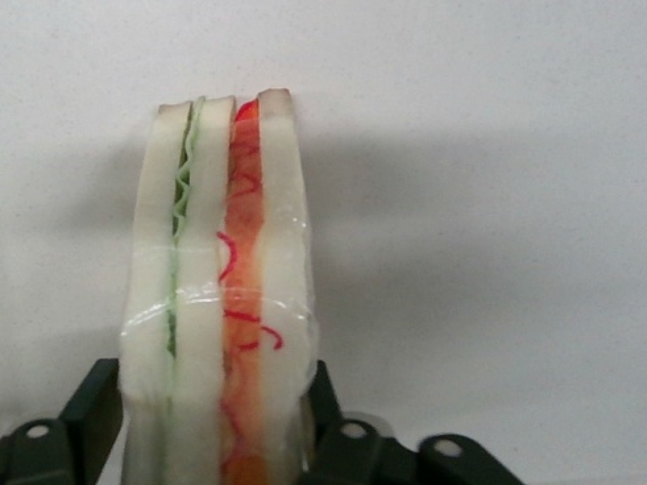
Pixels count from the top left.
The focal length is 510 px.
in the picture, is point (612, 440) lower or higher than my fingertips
Lower.
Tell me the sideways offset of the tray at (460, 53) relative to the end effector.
3.4 in to the right.
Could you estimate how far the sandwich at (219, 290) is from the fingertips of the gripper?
2.2 in.
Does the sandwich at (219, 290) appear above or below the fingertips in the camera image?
Above.
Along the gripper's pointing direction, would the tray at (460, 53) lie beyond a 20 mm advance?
Yes.
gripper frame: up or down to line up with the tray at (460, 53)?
Up.
